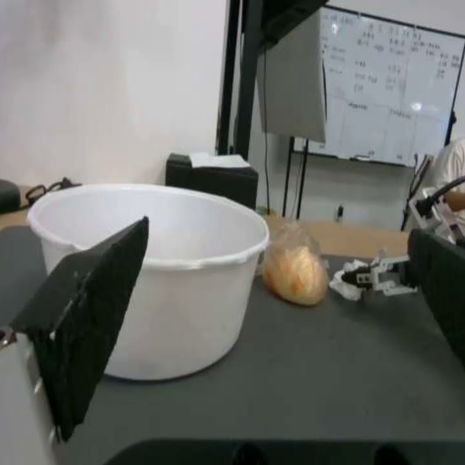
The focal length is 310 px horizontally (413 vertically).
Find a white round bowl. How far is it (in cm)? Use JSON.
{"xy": [155, 273], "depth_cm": 23.1}
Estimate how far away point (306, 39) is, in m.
1.658
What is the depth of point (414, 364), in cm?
35.2
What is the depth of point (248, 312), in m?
0.393
